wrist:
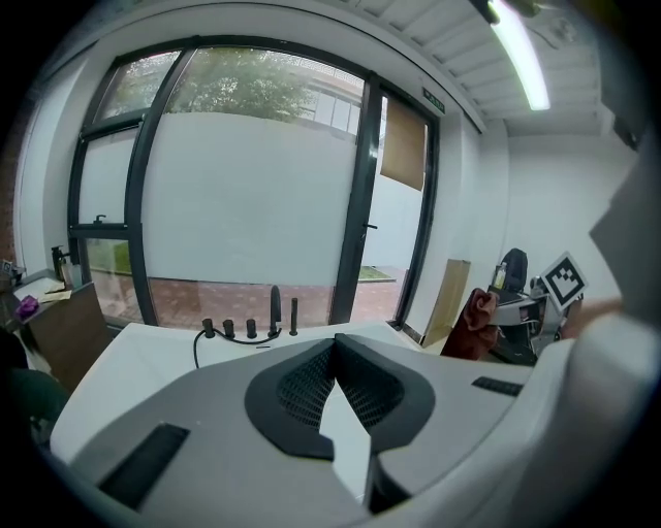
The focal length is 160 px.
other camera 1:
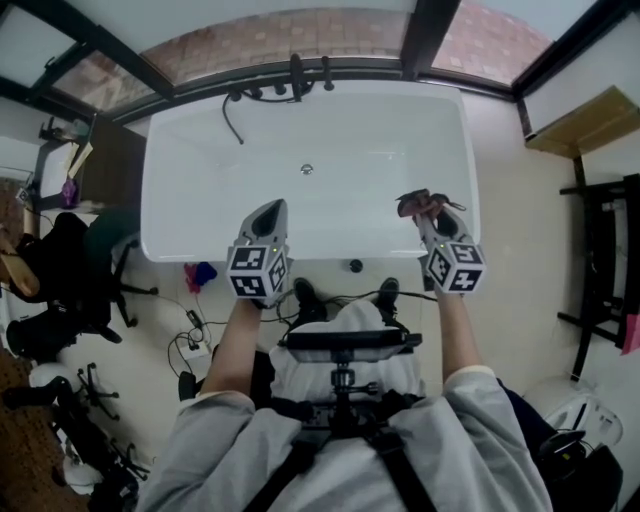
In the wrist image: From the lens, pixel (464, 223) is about 131.1 cm away.
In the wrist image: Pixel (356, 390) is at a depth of 8.0 cm.
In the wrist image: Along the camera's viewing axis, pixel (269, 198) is 97.4 cm out.
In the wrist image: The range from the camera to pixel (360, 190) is 113.7 cm.
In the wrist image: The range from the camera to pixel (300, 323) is 132.1 cm.
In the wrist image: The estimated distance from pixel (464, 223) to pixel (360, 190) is 118.0 cm.
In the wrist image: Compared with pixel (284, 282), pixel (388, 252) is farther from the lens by 25.7 cm.
